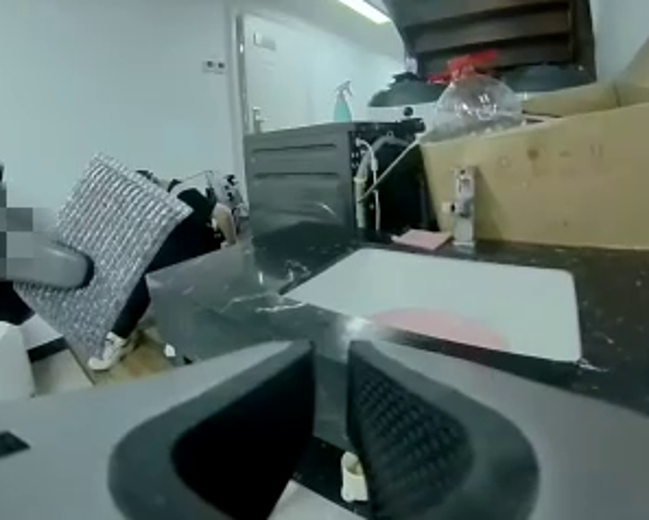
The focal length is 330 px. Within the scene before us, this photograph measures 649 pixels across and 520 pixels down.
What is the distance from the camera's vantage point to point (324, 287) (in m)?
0.573

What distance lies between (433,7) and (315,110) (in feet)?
5.508

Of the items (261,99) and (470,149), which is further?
(261,99)

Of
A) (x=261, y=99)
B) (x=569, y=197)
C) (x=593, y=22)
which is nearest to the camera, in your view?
(x=569, y=197)

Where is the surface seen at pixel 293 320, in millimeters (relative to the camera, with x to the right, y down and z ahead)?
(-42, 84, 463)

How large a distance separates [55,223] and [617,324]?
1.919ft

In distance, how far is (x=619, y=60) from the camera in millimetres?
1118

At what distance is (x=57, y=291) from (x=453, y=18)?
259.0cm

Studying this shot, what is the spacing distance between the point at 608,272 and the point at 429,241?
0.364m

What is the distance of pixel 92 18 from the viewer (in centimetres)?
151.8

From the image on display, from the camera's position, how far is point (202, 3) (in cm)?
205.7

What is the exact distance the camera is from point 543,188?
578mm

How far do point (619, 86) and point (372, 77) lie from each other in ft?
12.388

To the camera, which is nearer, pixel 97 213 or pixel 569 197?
pixel 97 213

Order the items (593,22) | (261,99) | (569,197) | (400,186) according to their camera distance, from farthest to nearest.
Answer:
1. (261,99)
2. (593,22)
3. (400,186)
4. (569,197)

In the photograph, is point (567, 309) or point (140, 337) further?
point (140, 337)

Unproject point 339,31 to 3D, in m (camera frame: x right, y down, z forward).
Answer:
(0.166, -2.701, 3.309)

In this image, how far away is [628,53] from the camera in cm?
95.2

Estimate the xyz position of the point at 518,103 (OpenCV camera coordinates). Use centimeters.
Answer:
(52.2, -39.6, 72.5)

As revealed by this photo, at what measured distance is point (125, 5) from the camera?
5.391 ft

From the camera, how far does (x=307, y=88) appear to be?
309.3 cm

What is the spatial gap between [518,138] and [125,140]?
2265 mm

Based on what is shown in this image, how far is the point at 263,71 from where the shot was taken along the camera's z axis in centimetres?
265.9
